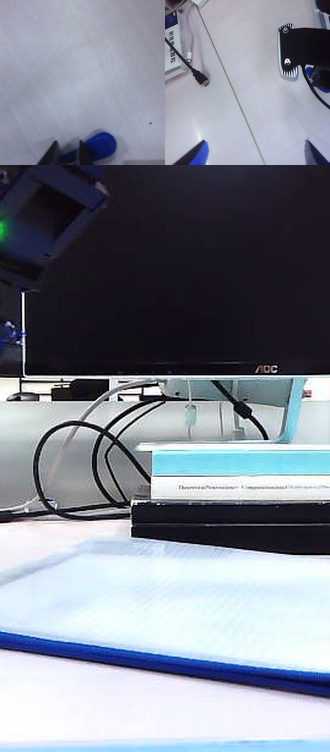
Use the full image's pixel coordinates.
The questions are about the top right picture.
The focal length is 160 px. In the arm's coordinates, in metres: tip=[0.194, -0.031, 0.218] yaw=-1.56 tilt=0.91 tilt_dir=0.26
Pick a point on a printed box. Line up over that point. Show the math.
Printed box: at (169, 51)
Spot straight below the gripper: (297, 144)
Error right in the picture ≈ -0.299 m
Error up in the picture ≈ 0.205 m
Picture right, in the arm's axes = (cos(yaw), sin(yaw)) = (cos(-1.56), sin(-1.56)) = (0.011, -1.000)
Picture up, in the arm's axes = (-sin(yaw), cos(yaw)) = (1.000, 0.011)
Move = error right · picture right + error up · picture up = -0.299 · (0.011, -1.000) + 0.205 · (1.000, 0.011) = (0.202, 0.301) m
New position = tip + move = (0.194, -0.031) + (0.202, 0.301) = (0.396, 0.270) m
Distance to move = √(0.202² + 0.301²) = 0.362 m
Lined up before the move (within 0.02 m)? 0.362 ≥ 0.02, so no
